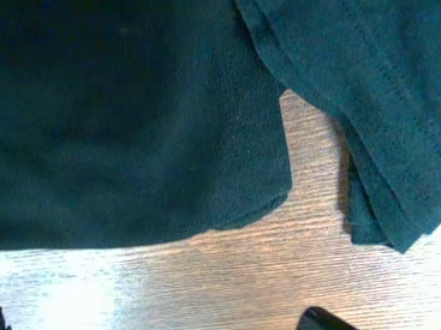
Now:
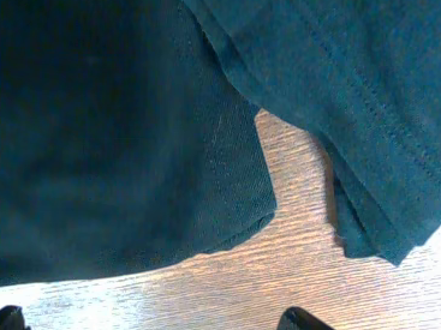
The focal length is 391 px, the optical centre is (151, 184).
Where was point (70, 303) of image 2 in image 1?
[74, 274]
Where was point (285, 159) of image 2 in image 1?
[302, 143]
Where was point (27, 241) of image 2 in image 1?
[39, 207]
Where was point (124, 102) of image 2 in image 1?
[150, 75]
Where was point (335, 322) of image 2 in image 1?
[335, 308]
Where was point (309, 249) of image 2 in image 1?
[317, 234]
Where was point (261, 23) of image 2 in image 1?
[298, 2]
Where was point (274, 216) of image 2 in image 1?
[286, 199]
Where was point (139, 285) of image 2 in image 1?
[146, 259]
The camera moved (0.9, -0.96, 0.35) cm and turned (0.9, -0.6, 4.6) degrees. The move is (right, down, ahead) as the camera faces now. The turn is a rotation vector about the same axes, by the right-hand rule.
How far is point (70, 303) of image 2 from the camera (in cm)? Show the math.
Same point in image 1: (74, 274)
Lens distortion: small
With the camera's turn undone = (74, 274) rotated by (-0.9, 0.6, -4.6) degrees = (86, 286)
Disparity in y = 286 − 303 = -17 px
Pixels from centre = 286 − 184 = 102 px
Depth = (focal length × move down − pixels from centre × move ahead) / disparity = (391 × (-0.96) − 102 × 0.35) / (-17) = (-375.36 − 35.7) / (-17) = -411.06 / (-17) = 24.2 cm
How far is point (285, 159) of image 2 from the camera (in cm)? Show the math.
Same point in image 1: (302, 143)
Lens distortion: small
With the camera's turn undone = (302, 143) rotated by (-0.9, 0.6, -4.6) degrees = (303, 137)
Disparity in y = 137 − 159 = -22 px
Pixels from centre = 137 − 184 = -47 px
Depth = (focal length × move down − pixels from centre × move ahead) / disparity = (391 × (-0.96) − (-47) × 0.35) / (-22) = (-375.36 − (-16.45)) / (-22) = -358.91 / (-22) = 16.3 cm
